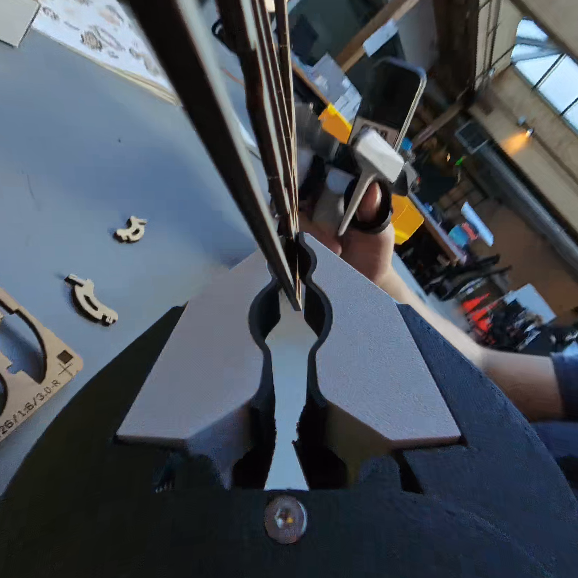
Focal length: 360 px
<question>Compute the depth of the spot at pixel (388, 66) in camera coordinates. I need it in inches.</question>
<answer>10.9 in</answer>
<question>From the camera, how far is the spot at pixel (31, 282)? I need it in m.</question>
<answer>0.148 m</answer>
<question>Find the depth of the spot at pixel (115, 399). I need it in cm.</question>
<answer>7.4 cm</answer>
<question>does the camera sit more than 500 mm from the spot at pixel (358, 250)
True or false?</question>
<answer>false</answer>
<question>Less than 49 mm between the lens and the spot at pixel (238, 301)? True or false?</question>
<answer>false</answer>
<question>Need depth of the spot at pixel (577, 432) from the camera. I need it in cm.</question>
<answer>33.5 cm</answer>
